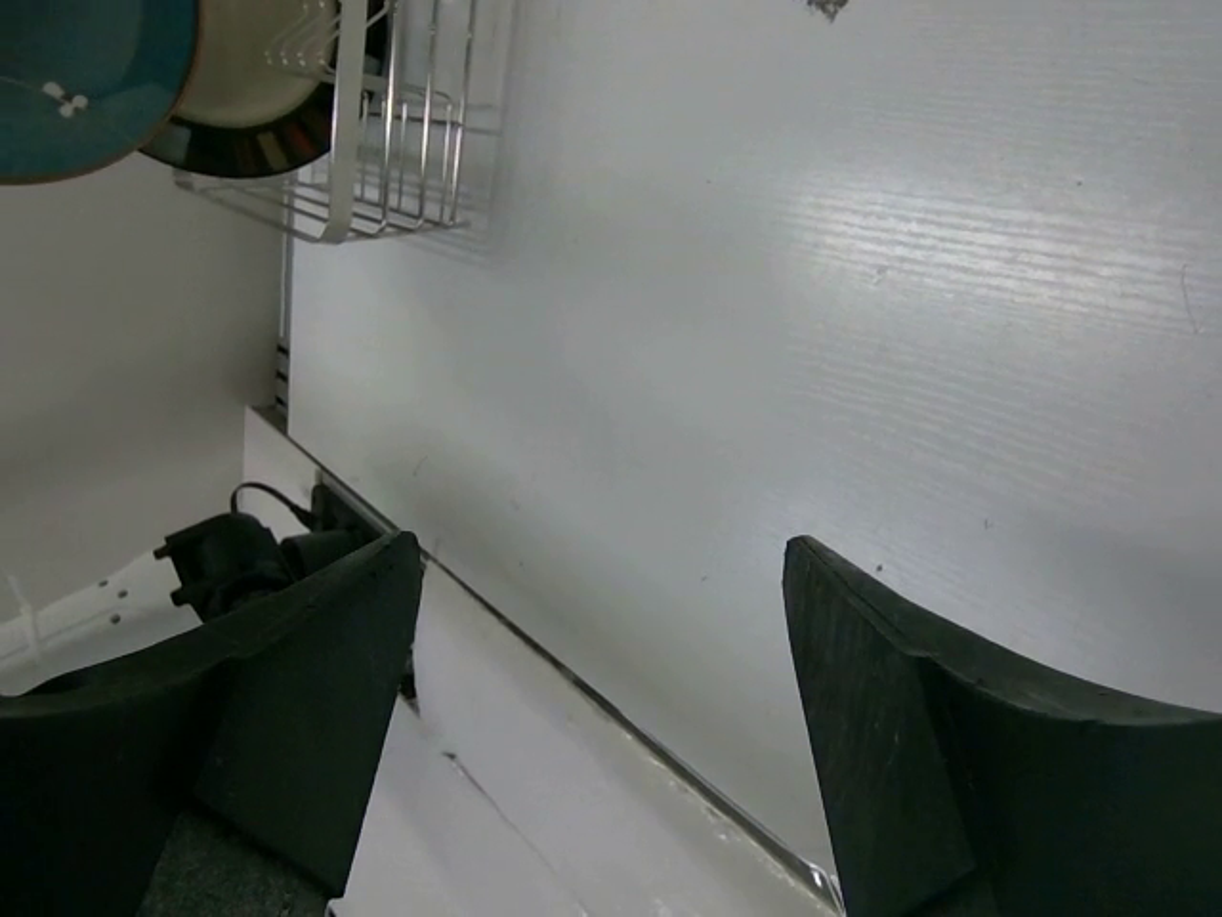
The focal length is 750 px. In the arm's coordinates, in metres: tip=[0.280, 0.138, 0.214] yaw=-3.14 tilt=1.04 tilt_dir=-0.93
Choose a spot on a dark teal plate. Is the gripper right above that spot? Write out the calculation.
Dark teal plate: at (73, 119)
Where the gripper would land: (982, 467)
Gap right in the image ~ -0.345 m
Gap up in the image ~ 0.157 m
Image right, in the arm's axes = (cos(yaw), sin(yaw)) = (cos(-3.14), sin(-3.14)) = (-1.000, -0.002)
Image up, in the arm's axes = (-sin(yaw), cos(yaw)) = (0.002, -1.000)
Move = gap right * image right + gap up * image up = -0.345 * (-1.000, -0.002) + 0.157 * (0.002, -1.000) = (0.345, -0.156) m
New position = tip + move = (0.280, 0.138) + (0.345, -0.156) = (0.625, -0.018) m
Distance to move = sqrt(0.345**2 + (-0.156)**2) = 0.379 m
Lined up (within 0.02 m)? 0.379 >= 0.02, so no
